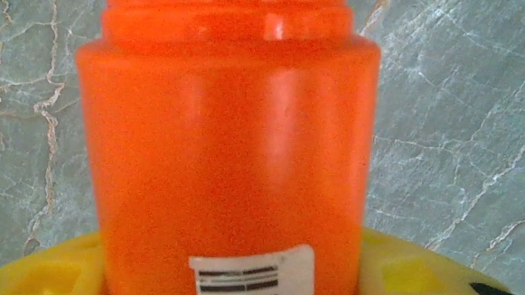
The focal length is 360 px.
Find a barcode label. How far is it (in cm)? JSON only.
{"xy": [265, 290], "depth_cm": 5.4}
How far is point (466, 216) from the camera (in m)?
0.150
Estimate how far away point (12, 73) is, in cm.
11.7
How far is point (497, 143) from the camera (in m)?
0.140
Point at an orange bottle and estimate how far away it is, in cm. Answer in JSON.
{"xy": [229, 76], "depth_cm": 4.6}
